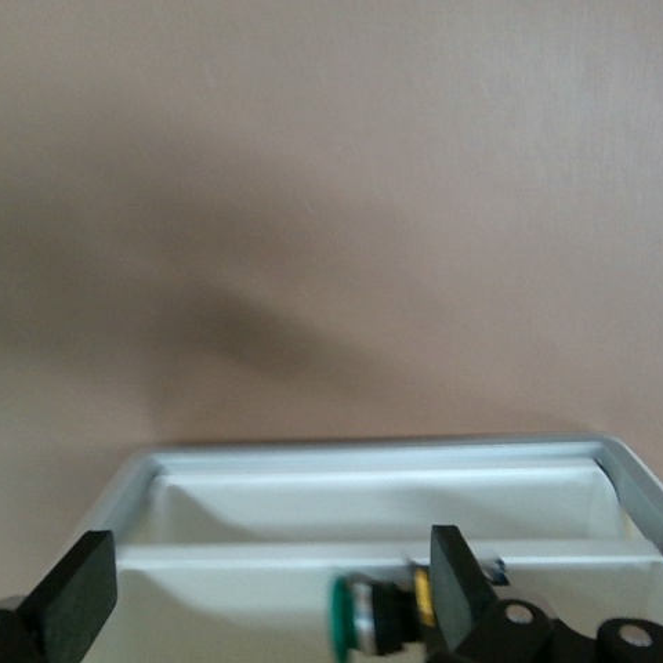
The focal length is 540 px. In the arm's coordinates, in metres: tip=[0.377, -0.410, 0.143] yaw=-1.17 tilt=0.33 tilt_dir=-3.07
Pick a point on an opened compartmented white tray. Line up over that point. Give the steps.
Opened compartmented white tray: at (388, 477)
Spot straight below the gripper: (319, 345)
Offset right in the picture ~ 0.041 m
Offset up in the picture ~ -0.070 m
Picture right, in the arm's axes = (cos(yaw), sin(yaw)) = (cos(-1.17), sin(-1.17)) = (0.390, -0.921)
Picture up, in the arm's axes = (-sin(yaw), cos(yaw)) = (0.921, 0.390)
Move = offset right * picture right + offset up * picture up = 0.041 * (0.390, -0.921) + (-0.070) * (0.921, 0.390) = (-0.048, -0.065) m
Goal = tip + move = (0.377, -0.410) + (-0.048, -0.065) = (0.329, -0.475) m
Length of the move = sqrt((-0.048)**2 + (-0.065)**2) = 0.081 m
Lined up before the move (within 0.02 m)? 0.081 >= 0.02, so no
